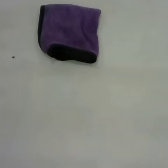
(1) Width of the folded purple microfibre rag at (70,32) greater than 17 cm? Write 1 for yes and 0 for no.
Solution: 0
